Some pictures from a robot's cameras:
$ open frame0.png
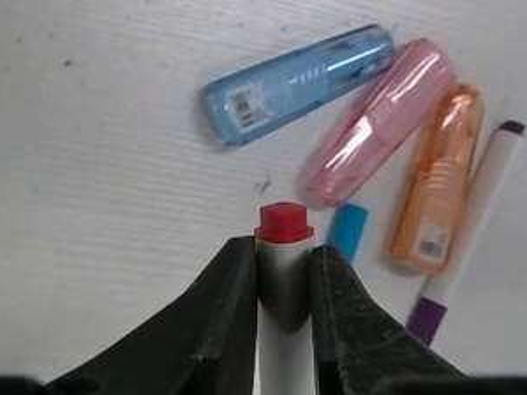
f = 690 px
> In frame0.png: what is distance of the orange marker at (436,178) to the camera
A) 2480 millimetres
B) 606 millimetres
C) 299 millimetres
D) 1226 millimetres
C
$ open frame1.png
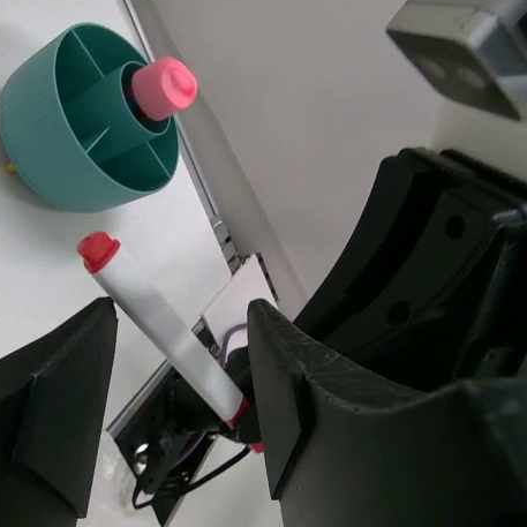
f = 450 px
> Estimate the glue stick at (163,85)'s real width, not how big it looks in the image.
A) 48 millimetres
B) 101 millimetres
A
